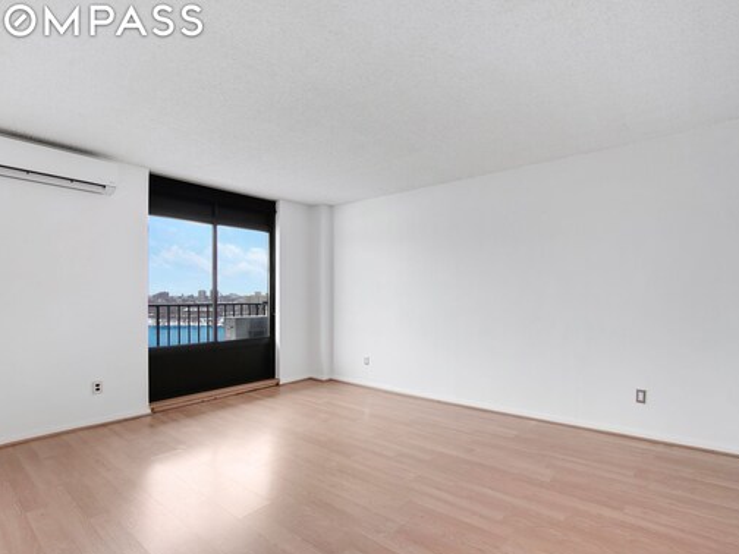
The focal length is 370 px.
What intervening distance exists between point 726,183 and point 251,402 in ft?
16.4

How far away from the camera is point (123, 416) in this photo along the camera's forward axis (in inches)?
157

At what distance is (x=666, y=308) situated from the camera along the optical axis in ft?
9.20

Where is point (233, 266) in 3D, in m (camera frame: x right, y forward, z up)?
(-1.76, 5.21, 0.13)

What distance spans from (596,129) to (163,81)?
10.0 ft

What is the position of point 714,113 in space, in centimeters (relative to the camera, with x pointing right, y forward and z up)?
(252, 248, 119)

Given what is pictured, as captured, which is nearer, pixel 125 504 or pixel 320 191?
pixel 125 504

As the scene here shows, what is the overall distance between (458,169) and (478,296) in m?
1.39

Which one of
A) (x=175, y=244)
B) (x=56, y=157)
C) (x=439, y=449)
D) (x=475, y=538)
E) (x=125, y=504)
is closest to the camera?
(x=475, y=538)

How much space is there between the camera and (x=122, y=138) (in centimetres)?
340

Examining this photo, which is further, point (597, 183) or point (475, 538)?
point (597, 183)

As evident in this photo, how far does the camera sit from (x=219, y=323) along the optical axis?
4.96 meters

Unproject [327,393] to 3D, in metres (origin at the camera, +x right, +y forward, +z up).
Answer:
(-0.50, 4.81, -1.50)

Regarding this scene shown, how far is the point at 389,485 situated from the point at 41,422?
3.20 metres

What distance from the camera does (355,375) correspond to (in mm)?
5334

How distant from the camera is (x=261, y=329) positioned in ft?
18.1

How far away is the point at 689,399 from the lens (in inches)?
105

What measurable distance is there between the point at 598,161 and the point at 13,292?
5202 mm

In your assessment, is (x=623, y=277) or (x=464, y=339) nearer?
(x=623, y=277)

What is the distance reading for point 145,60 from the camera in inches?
88.6

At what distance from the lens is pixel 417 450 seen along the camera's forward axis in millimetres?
2919

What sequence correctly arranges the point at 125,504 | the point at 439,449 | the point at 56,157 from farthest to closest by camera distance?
the point at 56,157 > the point at 439,449 > the point at 125,504

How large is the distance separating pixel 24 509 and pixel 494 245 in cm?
406
